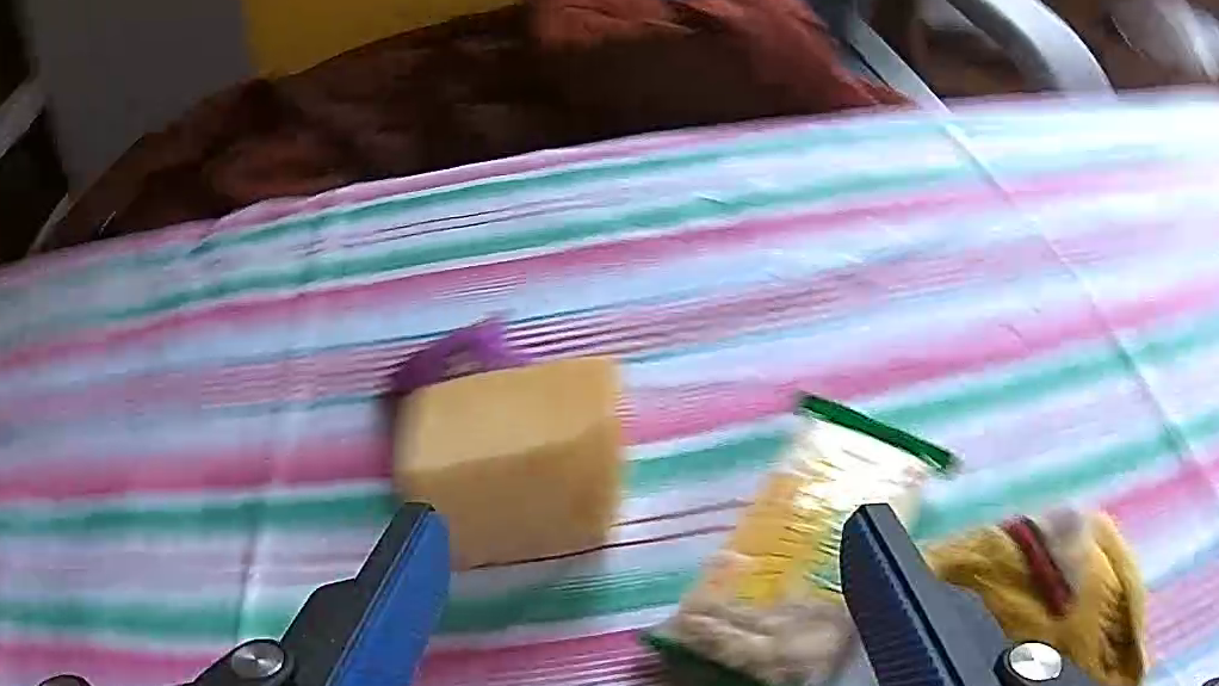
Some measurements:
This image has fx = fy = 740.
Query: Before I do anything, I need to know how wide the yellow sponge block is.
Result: It measures about 6.5cm.
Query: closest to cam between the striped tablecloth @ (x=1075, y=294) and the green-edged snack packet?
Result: The green-edged snack packet is closer to the camera.
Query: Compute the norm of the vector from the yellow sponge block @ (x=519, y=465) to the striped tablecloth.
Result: Just about 25.7cm.
